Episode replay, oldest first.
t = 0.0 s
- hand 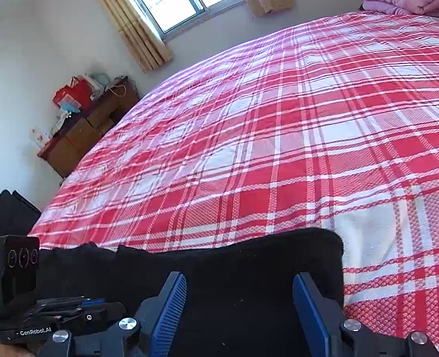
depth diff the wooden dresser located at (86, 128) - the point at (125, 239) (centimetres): 159
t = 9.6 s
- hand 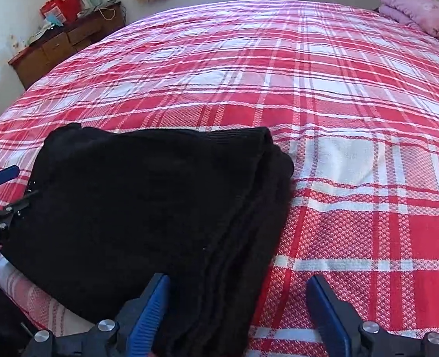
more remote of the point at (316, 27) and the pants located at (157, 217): point at (316, 27)
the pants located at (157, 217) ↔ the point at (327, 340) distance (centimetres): 11
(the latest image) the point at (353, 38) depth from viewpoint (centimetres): 43
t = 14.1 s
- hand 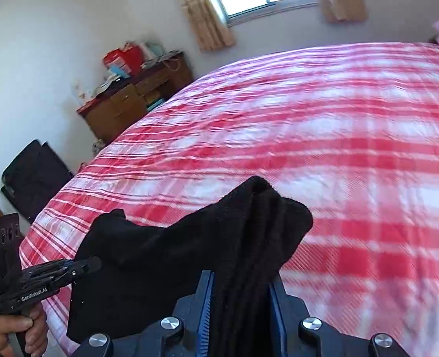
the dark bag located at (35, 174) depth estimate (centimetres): 161
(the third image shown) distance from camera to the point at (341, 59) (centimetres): 74
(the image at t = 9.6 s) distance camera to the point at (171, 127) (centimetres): 24
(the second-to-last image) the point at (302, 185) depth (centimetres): 15
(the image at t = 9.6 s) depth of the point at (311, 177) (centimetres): 16
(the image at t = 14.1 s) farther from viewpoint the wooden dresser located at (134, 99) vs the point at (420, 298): wooden dresser located at (134, 99)
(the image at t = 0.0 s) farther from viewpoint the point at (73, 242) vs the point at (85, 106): point at (85, 106)
